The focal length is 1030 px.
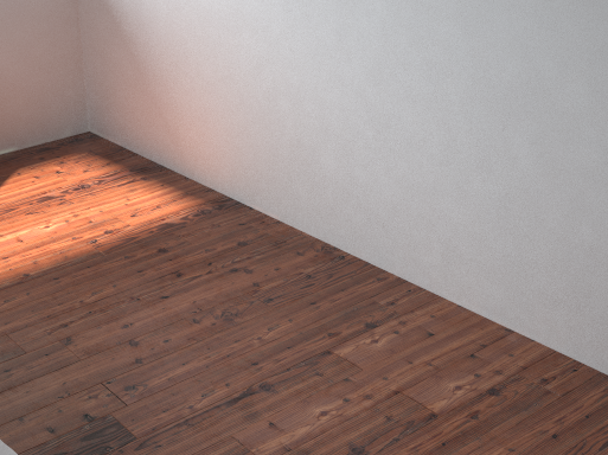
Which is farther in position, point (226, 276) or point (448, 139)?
point (226, 276)

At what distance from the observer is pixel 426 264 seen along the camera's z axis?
10.3 feet

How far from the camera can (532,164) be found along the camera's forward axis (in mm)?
2689

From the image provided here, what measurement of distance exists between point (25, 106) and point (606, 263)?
2708mm

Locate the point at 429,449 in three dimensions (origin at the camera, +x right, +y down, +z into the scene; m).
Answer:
(0.28, 0.48, 2.48)

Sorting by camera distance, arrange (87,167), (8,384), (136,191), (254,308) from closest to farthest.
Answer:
1. (8,384)
2. (254,308)
3. (136,191)
4. (87,167)

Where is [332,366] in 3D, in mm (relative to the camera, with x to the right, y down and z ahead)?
(70, 346, 2802)

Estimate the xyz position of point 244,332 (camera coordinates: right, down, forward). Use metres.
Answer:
(-0.17, 0.28, 2.97)

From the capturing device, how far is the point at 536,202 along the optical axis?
8.93 ft

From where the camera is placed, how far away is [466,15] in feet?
8.85

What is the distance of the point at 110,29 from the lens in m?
4.25

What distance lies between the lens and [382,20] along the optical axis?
9.69 feet

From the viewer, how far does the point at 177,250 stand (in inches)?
137

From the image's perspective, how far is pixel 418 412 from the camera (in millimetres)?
2606

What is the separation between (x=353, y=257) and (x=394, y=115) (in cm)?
54

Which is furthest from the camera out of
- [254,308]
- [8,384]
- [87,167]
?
[87,167]

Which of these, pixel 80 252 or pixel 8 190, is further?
pixel 8 190

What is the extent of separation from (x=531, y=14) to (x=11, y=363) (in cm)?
164

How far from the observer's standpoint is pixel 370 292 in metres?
3.16

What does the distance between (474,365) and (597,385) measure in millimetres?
297

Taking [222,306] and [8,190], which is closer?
[222,306]

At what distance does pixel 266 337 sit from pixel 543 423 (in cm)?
77

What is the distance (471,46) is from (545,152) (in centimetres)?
33
